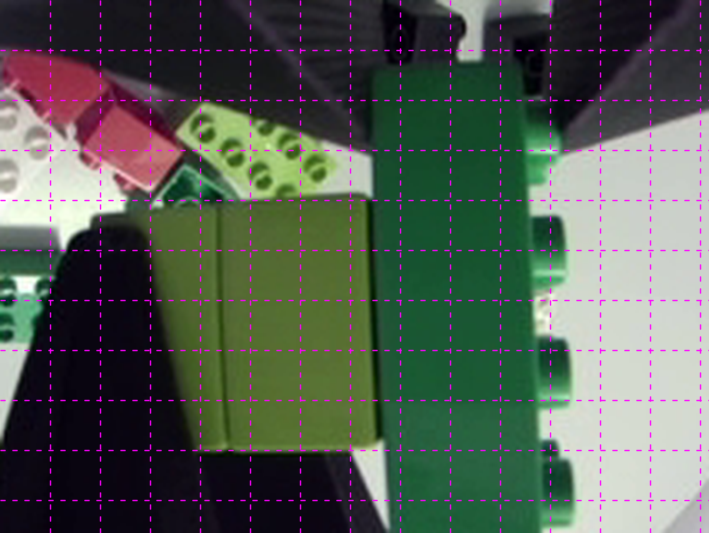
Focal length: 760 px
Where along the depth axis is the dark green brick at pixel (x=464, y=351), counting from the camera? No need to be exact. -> 10 cm
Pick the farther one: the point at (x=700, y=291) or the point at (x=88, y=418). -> the point at (x=700, y=291)
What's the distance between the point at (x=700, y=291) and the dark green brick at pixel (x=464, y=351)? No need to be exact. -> 47 cm
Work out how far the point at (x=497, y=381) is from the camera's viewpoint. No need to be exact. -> 10 cm
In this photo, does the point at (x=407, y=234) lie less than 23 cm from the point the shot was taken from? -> yes
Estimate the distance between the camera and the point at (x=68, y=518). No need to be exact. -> 8 cm
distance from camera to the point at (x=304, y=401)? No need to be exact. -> 10 cm
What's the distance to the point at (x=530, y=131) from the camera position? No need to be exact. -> 11 cm
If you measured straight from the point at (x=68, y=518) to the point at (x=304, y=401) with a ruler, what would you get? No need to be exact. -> 4 cm
